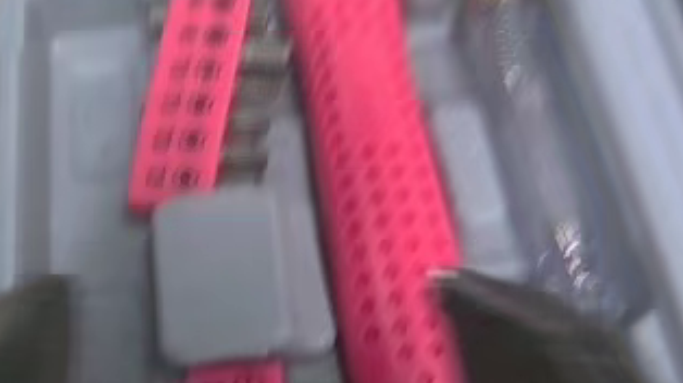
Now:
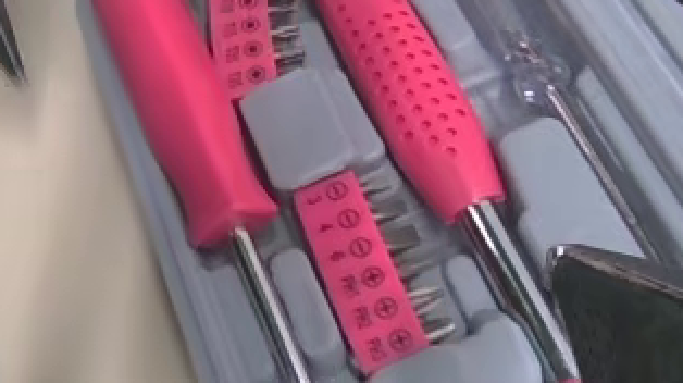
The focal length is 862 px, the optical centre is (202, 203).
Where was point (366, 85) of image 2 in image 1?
[335, 239]
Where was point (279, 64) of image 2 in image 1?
[225, 170]
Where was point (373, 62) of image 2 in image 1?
[354, 208]
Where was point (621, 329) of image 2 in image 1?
on the gripper
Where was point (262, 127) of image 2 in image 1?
[172, 261]
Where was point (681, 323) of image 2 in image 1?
on the gripper
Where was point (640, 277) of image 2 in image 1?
on the gripper
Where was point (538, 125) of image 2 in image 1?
hidden
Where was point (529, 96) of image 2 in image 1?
hidden
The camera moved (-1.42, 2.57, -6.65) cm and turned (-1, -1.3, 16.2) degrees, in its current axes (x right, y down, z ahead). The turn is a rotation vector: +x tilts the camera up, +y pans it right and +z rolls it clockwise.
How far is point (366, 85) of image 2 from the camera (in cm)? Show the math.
Match in image 1: (335, 239)
Lens distortion: small
Corrected for the turn = (335, 239) rotated by (1, 1.3, -16.2) degrees = (357, 183)
Shift in y = 183 - 85 = 98 px
Pixels from centre = 183 - 203 = -20 px
Depth = (focal length * move down - pixels from centre * move ahead) / shift = (862 * 2.57 - (-20) * (-6.65)) / 98 = (2215.34 - 133) / 98 = 2082.34 / 98 = 21.2 cm
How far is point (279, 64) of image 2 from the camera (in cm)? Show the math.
Match in image 1: (225, 170)
Lens distortion: small
Corrected for the turn = (225, 170) rotated by (1, 1.3, -16.2) degrees = (232, 147)
Shift in y = 147 - 64 = 83 px
Pixels from centre = 147 - 203 = -56 px
Depth = (focal length * move down - pixels from centre * move ahead) / shift = (862 * 2.57 - (-56) * (-6.65)) / 83 = (2215.34 - 372.4) / 83 = 1842.94 / 83 = 22.2 cm
